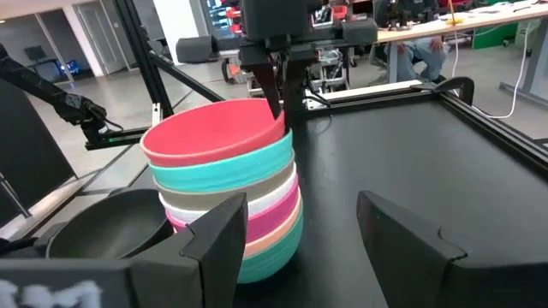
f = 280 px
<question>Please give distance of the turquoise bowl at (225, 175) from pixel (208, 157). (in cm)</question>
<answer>2.0</answer>
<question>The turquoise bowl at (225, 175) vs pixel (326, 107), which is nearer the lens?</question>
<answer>turquoise bowl at (225, 175)</answer>
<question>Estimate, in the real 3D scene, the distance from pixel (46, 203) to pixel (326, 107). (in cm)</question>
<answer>266.3</answer>
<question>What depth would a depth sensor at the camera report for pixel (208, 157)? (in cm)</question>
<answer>21.9</answer>
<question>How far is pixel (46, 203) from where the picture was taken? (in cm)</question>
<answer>230.8</answer>
